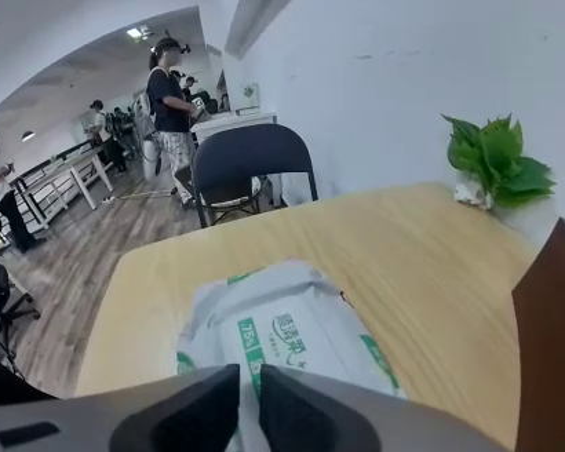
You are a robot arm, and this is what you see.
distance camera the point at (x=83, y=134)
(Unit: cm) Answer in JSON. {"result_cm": 313.0}
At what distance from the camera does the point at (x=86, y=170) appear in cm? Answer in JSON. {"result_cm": 307.2}
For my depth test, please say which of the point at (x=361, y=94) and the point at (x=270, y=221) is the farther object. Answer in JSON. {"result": "point at (x=361, y=94)"}
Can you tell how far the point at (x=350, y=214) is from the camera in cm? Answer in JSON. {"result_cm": 31.2}
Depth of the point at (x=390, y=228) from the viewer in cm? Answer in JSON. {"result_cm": 27.6}
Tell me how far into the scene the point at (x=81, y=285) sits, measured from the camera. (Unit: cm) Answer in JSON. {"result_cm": 118.7}
